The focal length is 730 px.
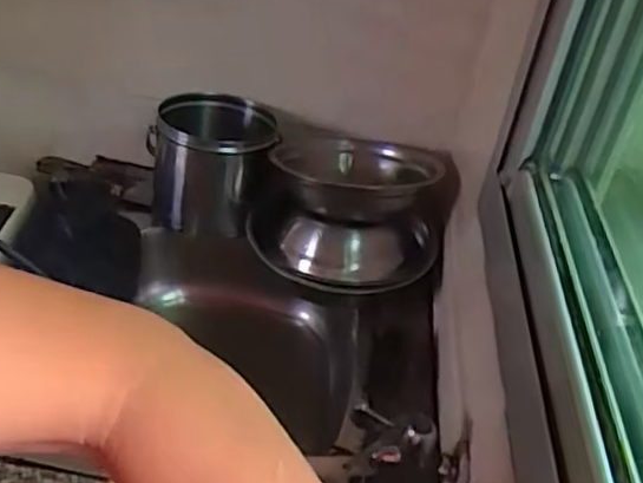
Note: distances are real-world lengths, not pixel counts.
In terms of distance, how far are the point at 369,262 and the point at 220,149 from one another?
0.219 meters

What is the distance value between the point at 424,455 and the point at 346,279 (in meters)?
0.264

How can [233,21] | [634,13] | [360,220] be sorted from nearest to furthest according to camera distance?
1. [634,13]
2. [360,220]
3. [233,21]

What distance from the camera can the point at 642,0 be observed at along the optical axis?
561 millimetres

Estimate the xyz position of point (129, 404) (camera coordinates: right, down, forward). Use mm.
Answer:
(-76, 64, 282)

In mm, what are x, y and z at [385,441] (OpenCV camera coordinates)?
(51, 163, 609)

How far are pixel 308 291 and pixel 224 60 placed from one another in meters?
0.344

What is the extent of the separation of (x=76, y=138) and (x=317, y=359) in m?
0.479

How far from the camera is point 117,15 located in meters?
0.935

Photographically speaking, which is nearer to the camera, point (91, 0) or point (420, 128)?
point (91, 0)

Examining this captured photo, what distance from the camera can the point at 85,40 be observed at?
0.962 metres

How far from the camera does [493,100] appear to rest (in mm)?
988

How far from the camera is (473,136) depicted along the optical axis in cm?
102.4

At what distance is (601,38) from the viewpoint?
0.576m

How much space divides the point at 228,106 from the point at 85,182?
220mm

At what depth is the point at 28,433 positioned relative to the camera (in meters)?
0.268

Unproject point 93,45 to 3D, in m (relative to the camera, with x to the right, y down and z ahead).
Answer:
(-0.311, -0.267, 0.967)

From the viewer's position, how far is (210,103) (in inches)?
38.02

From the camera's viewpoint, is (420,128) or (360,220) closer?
(360,220)

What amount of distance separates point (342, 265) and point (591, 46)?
357 mm

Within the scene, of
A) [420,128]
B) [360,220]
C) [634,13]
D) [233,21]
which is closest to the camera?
[634,13]

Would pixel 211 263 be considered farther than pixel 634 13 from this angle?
Yes

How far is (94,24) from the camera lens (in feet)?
3.099
